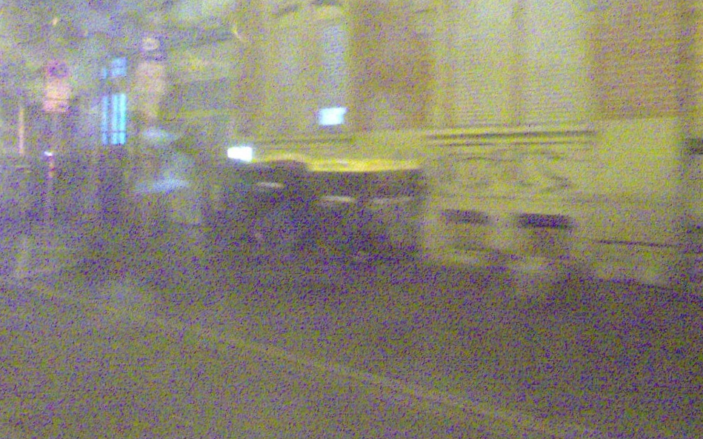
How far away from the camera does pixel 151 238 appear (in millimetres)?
15881

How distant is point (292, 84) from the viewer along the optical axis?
40.5ft

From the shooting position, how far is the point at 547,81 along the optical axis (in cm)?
857

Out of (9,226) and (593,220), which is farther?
(9,226)

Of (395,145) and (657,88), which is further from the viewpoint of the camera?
(395,145)

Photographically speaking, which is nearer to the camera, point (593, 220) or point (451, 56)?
point (593, 220)

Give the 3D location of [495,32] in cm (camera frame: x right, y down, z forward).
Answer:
(184, -229, 907)

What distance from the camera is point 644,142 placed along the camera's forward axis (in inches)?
294

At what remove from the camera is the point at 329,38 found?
459 inches

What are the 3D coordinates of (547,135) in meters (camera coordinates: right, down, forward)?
(2.27, -0.94, 8.29)

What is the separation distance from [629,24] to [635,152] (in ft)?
4.39

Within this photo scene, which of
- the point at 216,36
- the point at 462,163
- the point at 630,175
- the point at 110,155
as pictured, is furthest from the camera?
the point at 110,155

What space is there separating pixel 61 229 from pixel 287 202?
24.4 feet

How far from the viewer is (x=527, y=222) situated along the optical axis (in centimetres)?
868

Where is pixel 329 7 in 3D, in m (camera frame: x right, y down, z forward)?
(-0.33, -3.27, 11.57)

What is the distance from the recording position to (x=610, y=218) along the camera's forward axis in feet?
25.2

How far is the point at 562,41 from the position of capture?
8.35 m

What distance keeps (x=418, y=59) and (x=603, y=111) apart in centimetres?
290

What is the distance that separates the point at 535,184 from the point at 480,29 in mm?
2159

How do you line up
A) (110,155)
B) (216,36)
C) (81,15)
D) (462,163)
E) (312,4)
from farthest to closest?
1. (110,155)
2. (81,15)
3. (216,36)
4. (312,4)
5. (462,163)

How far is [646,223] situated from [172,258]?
6657mm

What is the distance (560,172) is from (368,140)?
3343mm

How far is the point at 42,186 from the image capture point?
17.4 meters
